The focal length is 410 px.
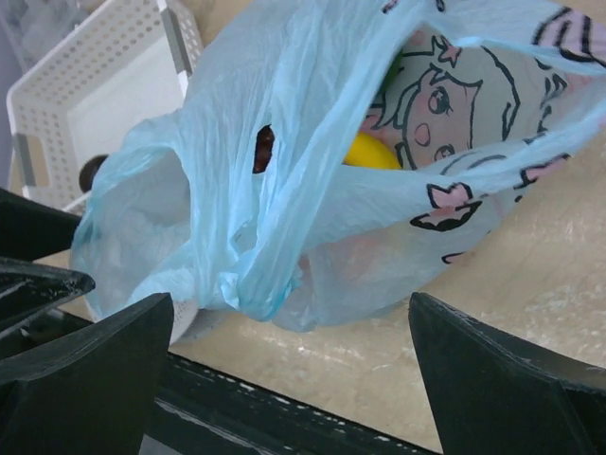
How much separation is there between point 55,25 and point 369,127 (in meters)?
0.526

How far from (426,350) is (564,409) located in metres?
0.063

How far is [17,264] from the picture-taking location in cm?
23.2

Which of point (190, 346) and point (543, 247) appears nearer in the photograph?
point (543, 247)

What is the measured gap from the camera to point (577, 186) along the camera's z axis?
0.339 meters

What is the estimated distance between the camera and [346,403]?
16.33 inches

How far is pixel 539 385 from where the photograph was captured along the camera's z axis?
0.233 feet

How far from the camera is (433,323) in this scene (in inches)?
4.71

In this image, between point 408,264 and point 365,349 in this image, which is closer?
point 408,264

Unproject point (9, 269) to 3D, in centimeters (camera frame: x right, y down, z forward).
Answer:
(-16.8, 2.4, 22.9)

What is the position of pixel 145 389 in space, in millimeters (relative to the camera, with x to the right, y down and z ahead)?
(-46, 47, 117)

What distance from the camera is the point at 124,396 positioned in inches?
4.01

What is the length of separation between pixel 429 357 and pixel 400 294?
0.186 m

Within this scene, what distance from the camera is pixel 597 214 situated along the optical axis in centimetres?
33.2

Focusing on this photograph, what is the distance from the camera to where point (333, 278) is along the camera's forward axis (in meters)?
0.305

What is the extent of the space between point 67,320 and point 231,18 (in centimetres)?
47.3

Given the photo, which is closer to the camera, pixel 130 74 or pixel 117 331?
pixel 117 331
